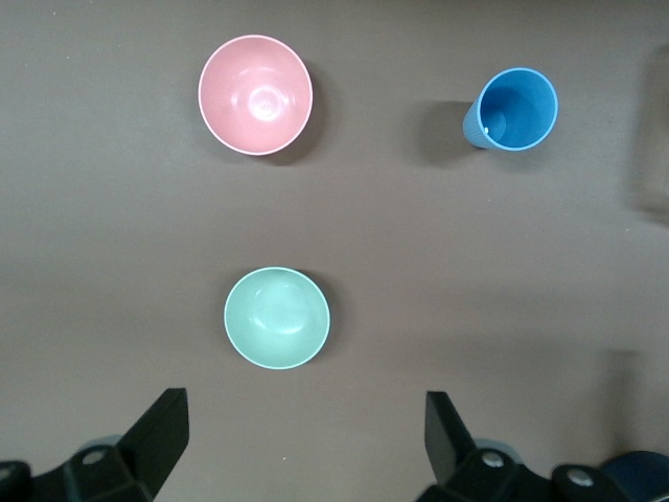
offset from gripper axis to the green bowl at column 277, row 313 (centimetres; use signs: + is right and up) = -6.8, -7.0
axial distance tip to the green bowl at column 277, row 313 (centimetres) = 39.4
